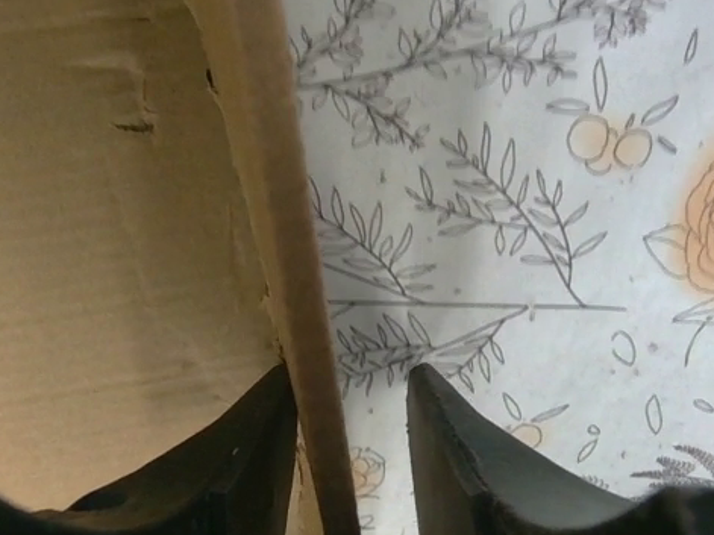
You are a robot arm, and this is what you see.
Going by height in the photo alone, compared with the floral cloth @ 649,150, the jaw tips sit lower.
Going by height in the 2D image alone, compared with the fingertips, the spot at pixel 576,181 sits higher.
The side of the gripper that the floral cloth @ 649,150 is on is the right.
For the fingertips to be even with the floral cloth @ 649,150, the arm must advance 1.2 in.
